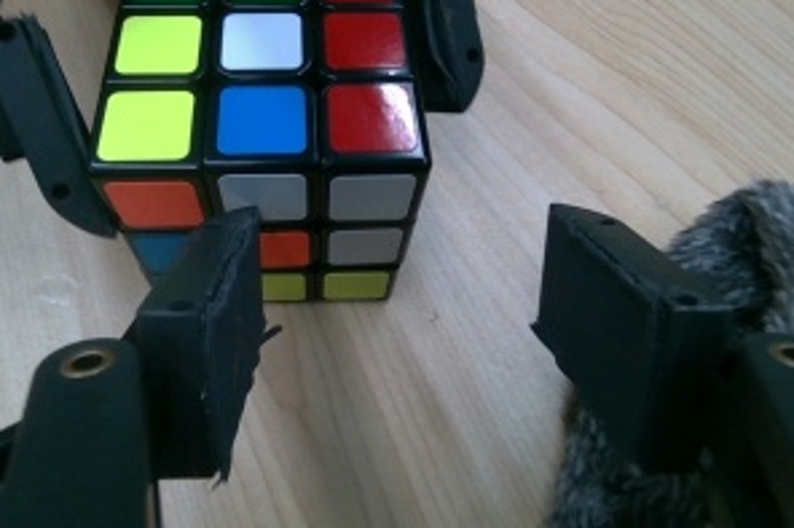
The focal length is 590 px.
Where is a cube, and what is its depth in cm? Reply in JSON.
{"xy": [264, 119], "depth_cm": 8.4}
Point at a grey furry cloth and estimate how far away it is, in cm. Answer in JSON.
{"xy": [776, 288], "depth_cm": 10.4}
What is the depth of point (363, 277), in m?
0.118
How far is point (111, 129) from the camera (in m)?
0.082
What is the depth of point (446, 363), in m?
0.136
